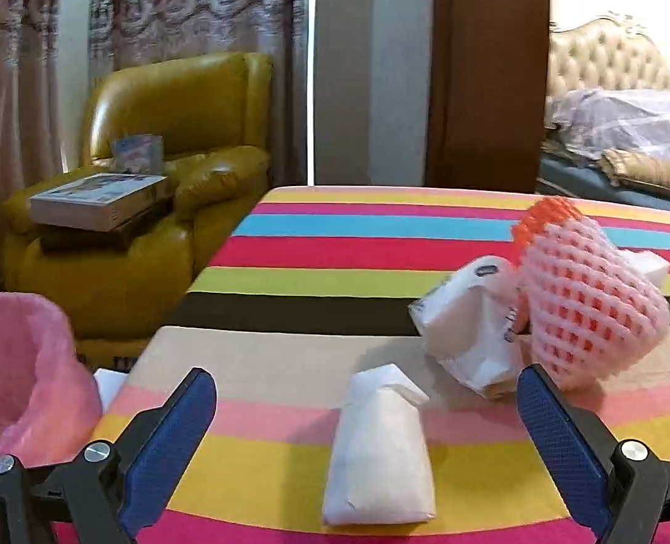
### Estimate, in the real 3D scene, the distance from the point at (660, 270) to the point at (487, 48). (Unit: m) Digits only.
0.645

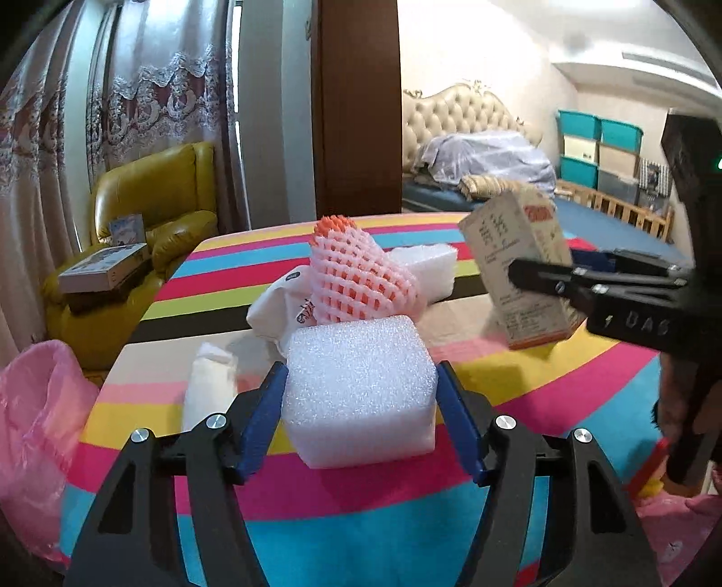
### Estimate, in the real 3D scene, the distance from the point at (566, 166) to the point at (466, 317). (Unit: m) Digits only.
3.659

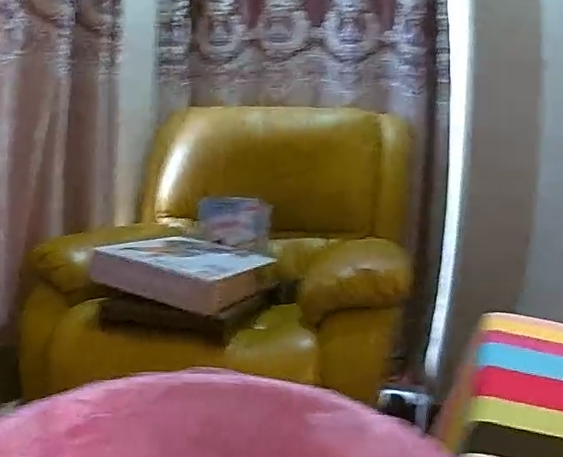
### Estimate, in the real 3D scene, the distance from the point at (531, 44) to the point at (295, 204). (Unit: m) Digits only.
0.930

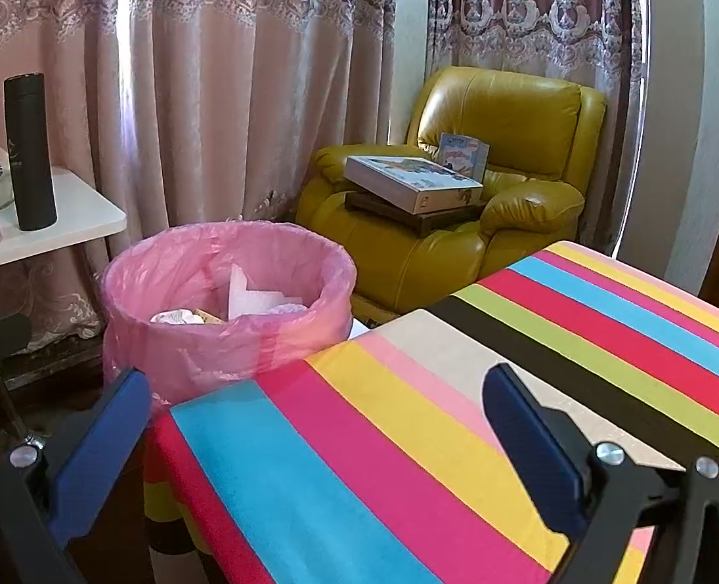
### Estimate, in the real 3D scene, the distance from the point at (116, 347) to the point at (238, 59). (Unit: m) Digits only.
1.096

